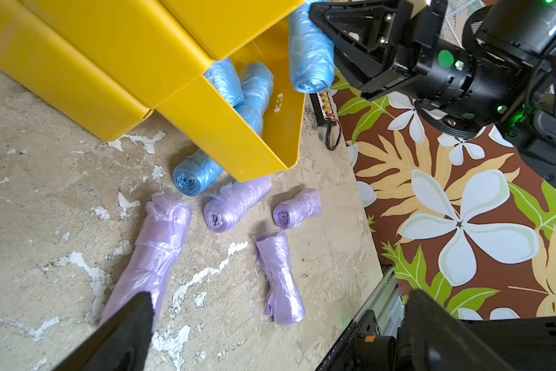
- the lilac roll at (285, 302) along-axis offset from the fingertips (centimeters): 16
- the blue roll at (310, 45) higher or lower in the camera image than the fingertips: higher
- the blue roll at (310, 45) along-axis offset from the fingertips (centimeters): 20
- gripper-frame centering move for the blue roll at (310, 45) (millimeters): right: 23, up: 52
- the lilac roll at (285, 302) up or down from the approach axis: down
